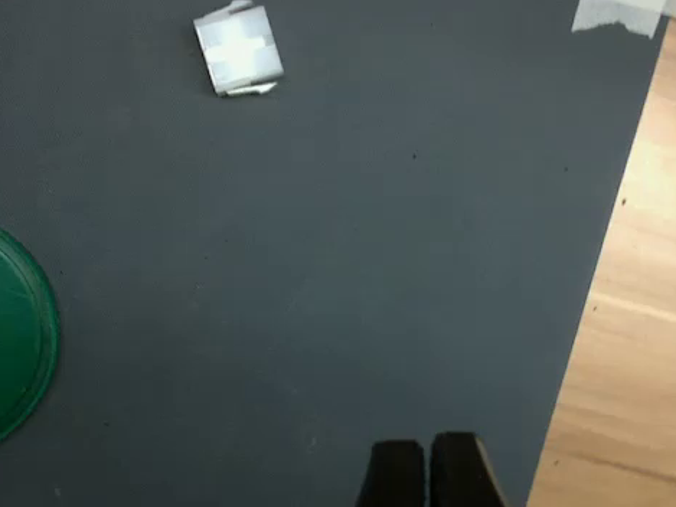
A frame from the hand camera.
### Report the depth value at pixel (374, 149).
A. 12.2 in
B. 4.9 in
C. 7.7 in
A

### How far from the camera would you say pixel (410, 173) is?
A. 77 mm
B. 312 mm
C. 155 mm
B

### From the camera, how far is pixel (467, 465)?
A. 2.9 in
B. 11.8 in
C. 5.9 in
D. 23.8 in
C

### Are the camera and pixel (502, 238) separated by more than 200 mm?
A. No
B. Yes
B

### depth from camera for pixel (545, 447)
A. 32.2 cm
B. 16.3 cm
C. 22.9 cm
A

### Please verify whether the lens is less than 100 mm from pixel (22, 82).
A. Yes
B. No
B

